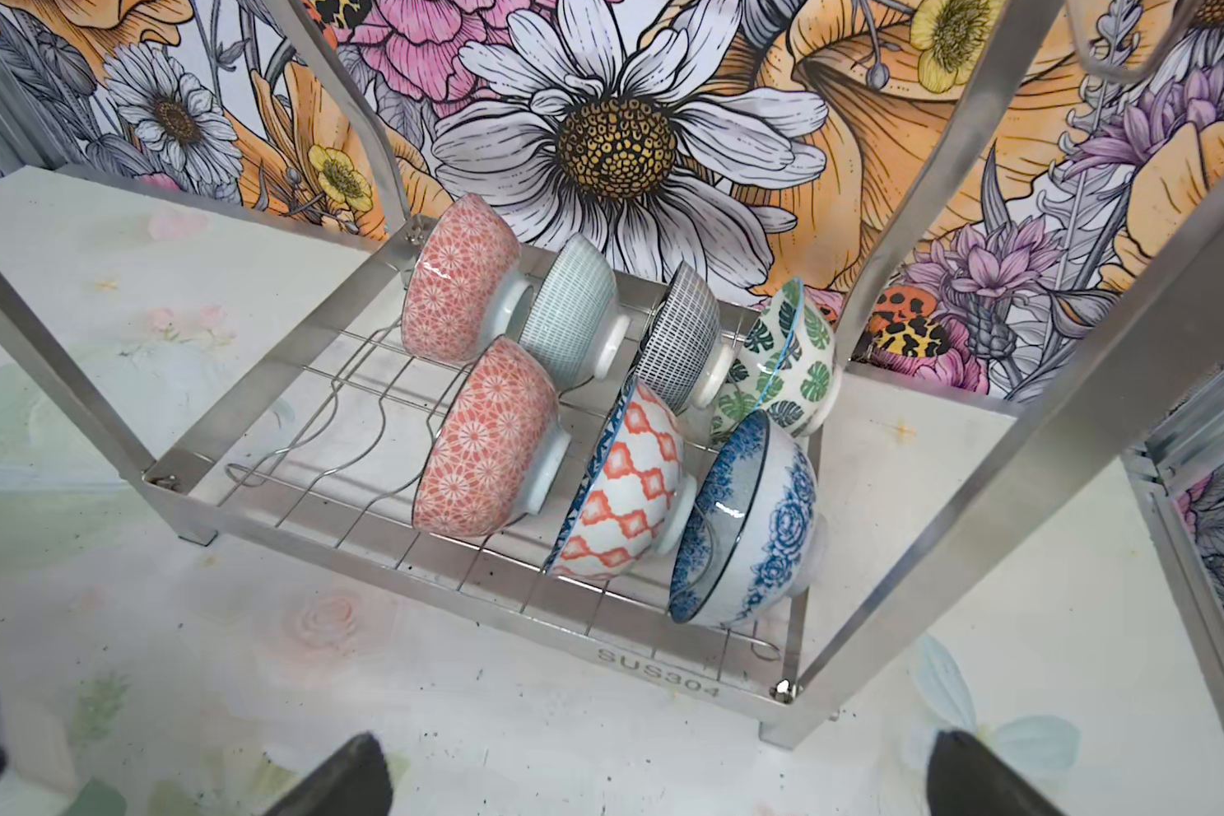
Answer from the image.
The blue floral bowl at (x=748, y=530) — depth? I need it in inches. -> 9.9 inches
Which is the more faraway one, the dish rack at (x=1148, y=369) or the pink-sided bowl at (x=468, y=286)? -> the pink-sided bowl
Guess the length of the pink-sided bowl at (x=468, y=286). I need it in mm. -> 101 millimeters
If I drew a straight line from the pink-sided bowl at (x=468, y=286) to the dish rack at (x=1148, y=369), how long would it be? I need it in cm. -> 34.2 centimeters
